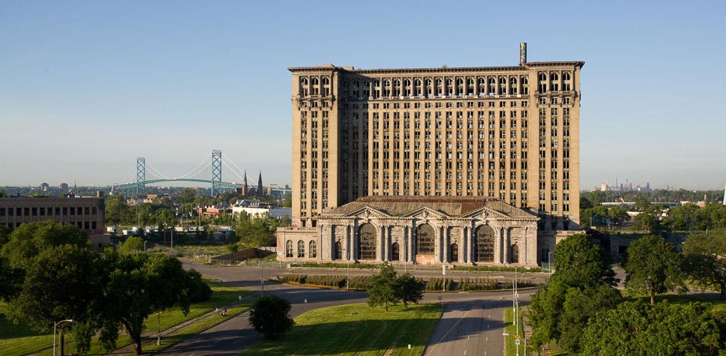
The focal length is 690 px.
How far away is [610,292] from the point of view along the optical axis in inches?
3081

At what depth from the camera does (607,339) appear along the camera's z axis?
60344 mm

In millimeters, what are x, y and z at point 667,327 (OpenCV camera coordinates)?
(26076, 12829, 59094)

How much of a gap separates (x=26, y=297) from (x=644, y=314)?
214 ft

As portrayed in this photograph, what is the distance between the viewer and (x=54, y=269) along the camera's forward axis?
7956 centimetres

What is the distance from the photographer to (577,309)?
248ft

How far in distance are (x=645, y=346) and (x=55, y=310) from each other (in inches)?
2443

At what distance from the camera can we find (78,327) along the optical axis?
77.4 metres

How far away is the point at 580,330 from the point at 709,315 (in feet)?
47.1

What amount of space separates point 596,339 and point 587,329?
3.20 m

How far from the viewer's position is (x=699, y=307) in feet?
204

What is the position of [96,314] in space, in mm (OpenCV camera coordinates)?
(-30838, 15743, 79688)

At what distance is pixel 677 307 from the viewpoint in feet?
202

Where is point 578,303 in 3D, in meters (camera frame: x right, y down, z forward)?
(23.80, 13.86, 76.00)

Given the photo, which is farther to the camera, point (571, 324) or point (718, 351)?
point (571, 324)

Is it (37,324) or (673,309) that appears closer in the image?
(673,309)

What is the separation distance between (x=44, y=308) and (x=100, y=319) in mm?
6373

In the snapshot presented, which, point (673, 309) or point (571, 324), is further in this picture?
point (571, 324)

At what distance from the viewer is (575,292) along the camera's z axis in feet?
262

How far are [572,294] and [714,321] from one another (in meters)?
20.2

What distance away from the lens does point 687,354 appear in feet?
189
